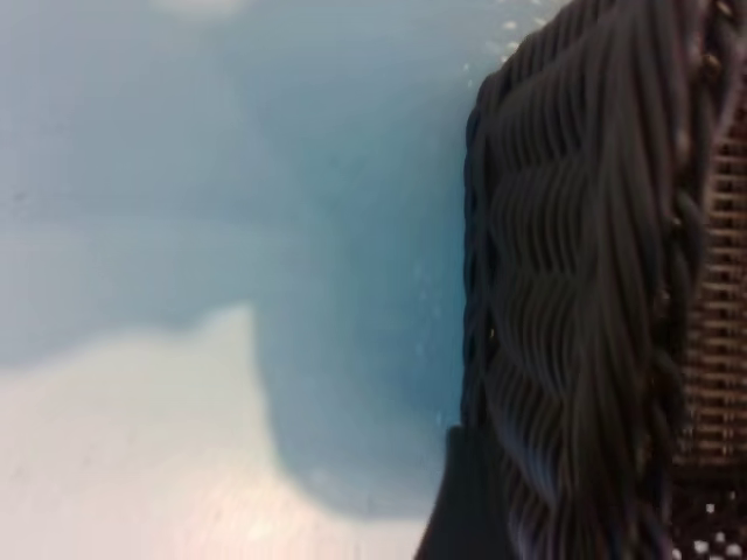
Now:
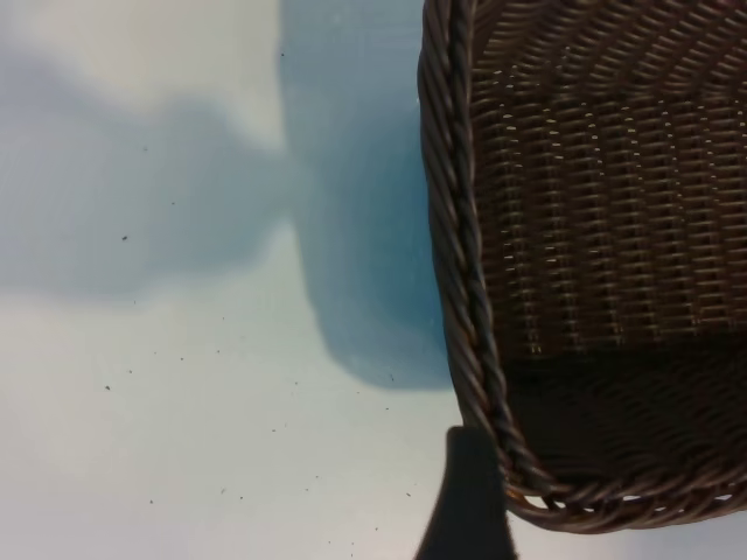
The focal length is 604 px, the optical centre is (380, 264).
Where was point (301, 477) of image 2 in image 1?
out of view
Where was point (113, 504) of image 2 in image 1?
out of view
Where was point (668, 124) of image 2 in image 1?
out of view
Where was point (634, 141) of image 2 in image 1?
out of view
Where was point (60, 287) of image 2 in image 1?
out of view
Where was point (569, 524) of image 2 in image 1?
out of view
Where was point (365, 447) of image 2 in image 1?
out of view
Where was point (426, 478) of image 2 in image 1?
out of view
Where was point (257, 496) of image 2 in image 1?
out of view
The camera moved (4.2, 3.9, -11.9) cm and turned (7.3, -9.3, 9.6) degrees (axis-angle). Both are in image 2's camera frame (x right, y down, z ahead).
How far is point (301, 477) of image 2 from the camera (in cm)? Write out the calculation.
In image 1: out of view, so can't triangulate
Depth by eye ≈ 14.1 cm
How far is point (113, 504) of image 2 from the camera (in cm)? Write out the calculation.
In image 1: out of view, so can't triangulate
Depth by eye ≈ 13.0 cm
